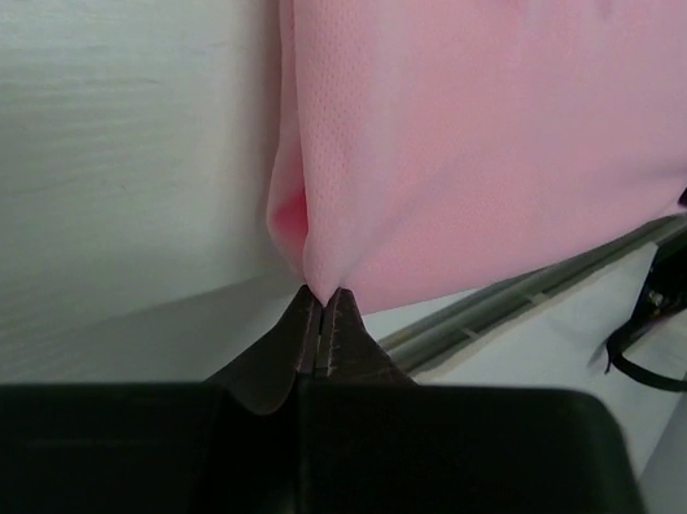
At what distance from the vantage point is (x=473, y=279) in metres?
0.198

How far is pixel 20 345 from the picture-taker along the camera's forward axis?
122mm

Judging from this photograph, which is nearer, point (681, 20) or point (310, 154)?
point (310, 154)

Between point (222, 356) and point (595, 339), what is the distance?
325mm

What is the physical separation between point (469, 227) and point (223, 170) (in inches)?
3.67

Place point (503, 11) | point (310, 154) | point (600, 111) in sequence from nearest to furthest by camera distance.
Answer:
point (310, 154) < point (503, 11) < point (600, 111)

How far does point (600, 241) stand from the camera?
0.241m

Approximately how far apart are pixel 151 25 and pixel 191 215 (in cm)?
4.8

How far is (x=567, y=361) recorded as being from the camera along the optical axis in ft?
1.210

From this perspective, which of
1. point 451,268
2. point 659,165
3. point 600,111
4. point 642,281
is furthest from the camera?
point 642,281

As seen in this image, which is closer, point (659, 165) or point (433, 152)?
point (433, 152)

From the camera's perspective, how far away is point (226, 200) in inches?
5.53

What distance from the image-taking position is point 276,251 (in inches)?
6.29

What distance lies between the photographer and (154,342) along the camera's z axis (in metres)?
0.146

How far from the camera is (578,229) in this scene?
0.228 metres

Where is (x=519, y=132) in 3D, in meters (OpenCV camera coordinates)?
(0.065, -0.046, 0.187)

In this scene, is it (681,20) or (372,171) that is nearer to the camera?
(372,171)

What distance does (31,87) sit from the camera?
0.329 ft

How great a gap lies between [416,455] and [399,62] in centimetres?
12.8

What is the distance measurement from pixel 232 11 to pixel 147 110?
0.031 m

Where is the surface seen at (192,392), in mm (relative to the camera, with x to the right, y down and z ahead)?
(-11, 10, 36)

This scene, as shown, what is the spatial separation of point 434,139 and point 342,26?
5.1 cm

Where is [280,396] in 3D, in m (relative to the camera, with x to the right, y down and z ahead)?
(-0.009, 0.019, 0.071)
